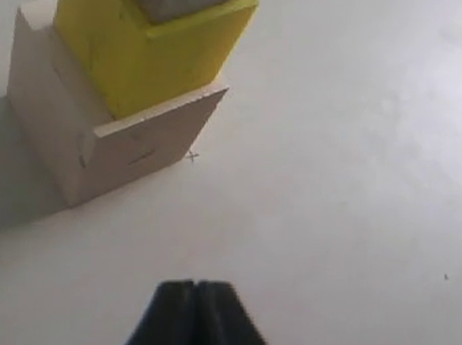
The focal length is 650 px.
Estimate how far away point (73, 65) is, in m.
0.30
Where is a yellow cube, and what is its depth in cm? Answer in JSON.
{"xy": [142, 64], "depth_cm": 26.7}
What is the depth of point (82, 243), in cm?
35.4
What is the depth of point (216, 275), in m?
0.37
